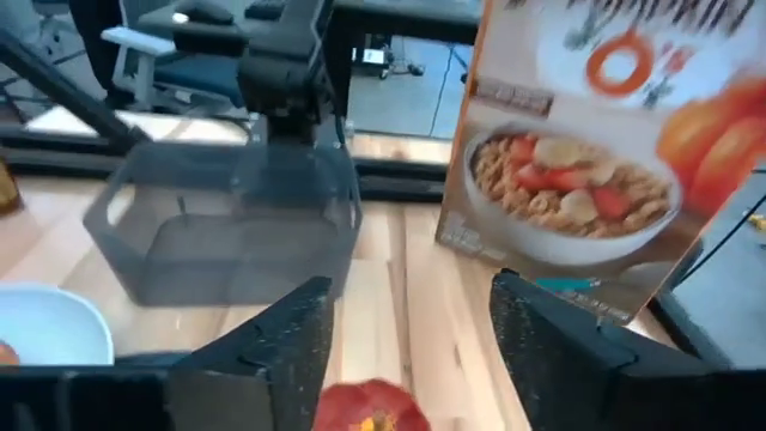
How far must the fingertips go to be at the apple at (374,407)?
10.5 cm

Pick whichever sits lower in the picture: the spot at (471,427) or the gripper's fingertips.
the spot at (471,427)

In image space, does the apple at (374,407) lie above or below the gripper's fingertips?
below

